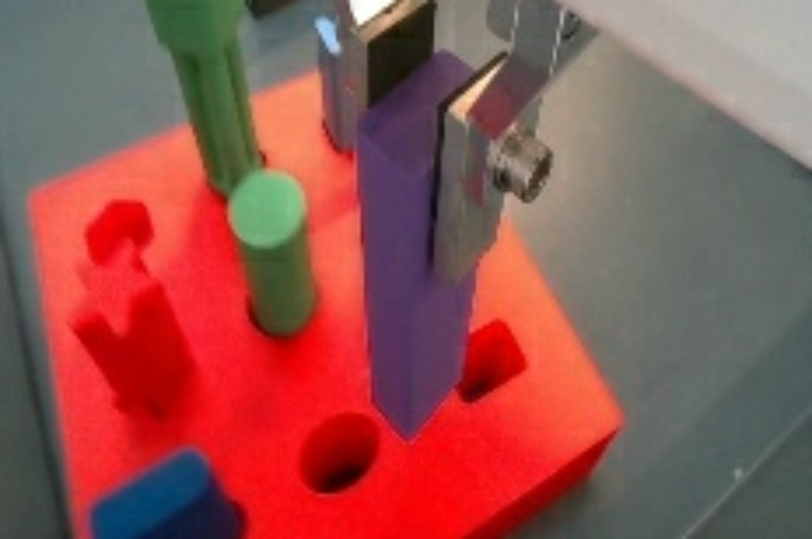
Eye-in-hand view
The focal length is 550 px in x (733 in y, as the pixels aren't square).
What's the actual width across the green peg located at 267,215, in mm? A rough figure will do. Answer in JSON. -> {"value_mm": 26}
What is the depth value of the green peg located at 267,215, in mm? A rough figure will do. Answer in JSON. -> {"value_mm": 231}
